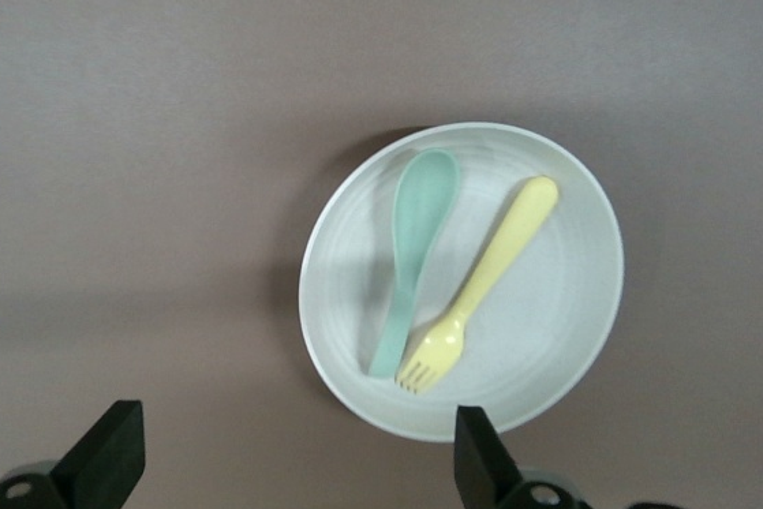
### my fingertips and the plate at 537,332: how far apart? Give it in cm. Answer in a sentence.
The plate lies roughly 23.7 cm from the fingertips.

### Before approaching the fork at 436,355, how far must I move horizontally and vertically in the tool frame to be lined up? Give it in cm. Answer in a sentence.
In the end effector's frame, pointing the fingers straight at the fork at 436,355 calls for a shift of 7.5 cm right and 2.9 cm down.

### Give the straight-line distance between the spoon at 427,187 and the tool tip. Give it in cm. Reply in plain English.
Straight-line range from the fingertips to the spoon at 427,187: 17.8 cm.

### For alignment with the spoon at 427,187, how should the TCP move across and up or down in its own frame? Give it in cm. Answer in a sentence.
To line the gripper up with the spoon at 427,187 in its own frame, it should move 6.4 cm right and 7.7 cm up.

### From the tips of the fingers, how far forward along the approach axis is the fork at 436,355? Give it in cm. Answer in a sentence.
Along the gripper's pointing direction, the fork lies ahead of the fingertips by 16.9 cm.

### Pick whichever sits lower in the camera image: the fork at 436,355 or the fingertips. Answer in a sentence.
The fingertips are lower in the camera image.

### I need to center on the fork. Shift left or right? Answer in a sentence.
The fork is positioned to the gripper's right.

